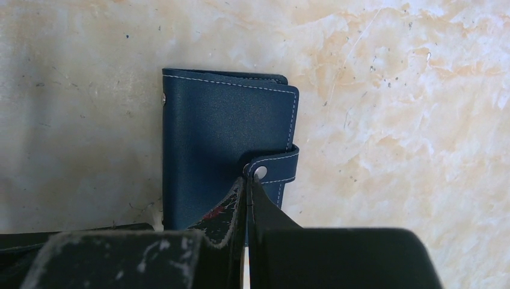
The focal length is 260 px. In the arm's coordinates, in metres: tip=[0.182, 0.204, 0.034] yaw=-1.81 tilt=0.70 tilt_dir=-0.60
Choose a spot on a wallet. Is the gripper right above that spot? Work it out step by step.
Wallet: at (231, 109)
Going straight down, the gripper lands at: (242, 174)
Offset right in the picture: about -0.007 m
Offset up in the picture: about 0.040 m
Picture right, in the arm's axes = (cos(yaw), sin(yaw)) = (cos(-1.81), sin(-1.81)) = (-0.237, -0.972)
Picture up, in the arm's axes = (-sin(yaw), cos(yaw)) = (0.972, -0.237)
Move = offset right * picture right + offset up * picture up = -0.007 * (-0.237, -0.972) + 0.040 * (0.972, -0.237) = (0.041, -0.003) m
Target = tip + move = (0.182, 0.204) + (0.041, -0.003) = (0.223, 0.201) m
Distance to move = sqrt(0.041^2 + (-0.003)^2) = 0.041 m
Lined up (within 0.02 m)? 0.041 >= 0.02, so no
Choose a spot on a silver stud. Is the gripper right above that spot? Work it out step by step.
Silver stud: at (261, 171)
Going straight down, the gripper lands at: (242, 174)
Offset right in the picture: about 0.010 m
Offset up in the picture: about 0.004 m
Picture right, in the arm's axes = (cos(yaw), sin(yaw)) = (cos(-1.81), sin(-1.81)) = (-0.237, -0.972)
Picture up, in the arm's axes = (-sin(yaw), cos(yaw)) = (0.972, -0.237)
Move = offset right * picture right + offset up * picture up = 0.010 * (-0.237, -0.972) + 0.004 * (0.972, -0.237) = (0.002, -0.011) m
Target = tip + move = (0.182, 0.204) + (0.002, -0.011) = (0.184, 0.193) m
Distance to move = sqrt(0.002^2 + (-0.011)^2) = 0.011 m
Lined up (within 0.02 m)? 0.011 < 0.02, so yes
